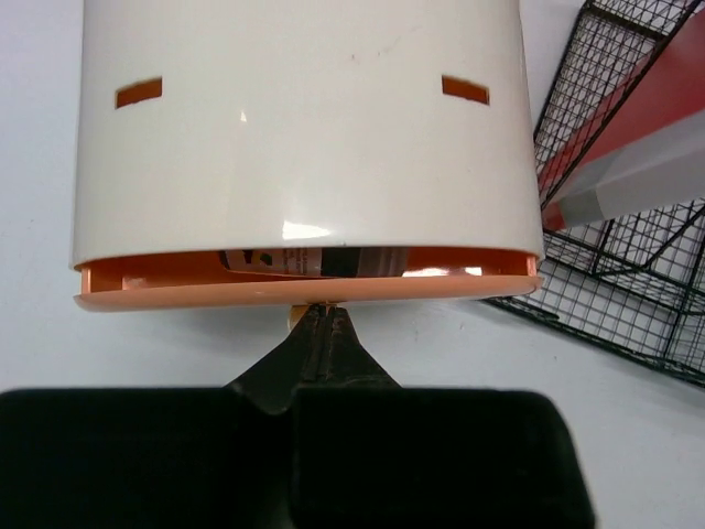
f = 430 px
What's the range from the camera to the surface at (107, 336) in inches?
14.9
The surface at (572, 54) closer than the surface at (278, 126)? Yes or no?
No.
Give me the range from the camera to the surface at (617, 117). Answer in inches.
11.4
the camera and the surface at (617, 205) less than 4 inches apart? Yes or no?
No.
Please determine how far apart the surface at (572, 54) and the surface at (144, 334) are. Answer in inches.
18.6
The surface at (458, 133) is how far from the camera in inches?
5.9
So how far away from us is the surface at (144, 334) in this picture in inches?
15.0
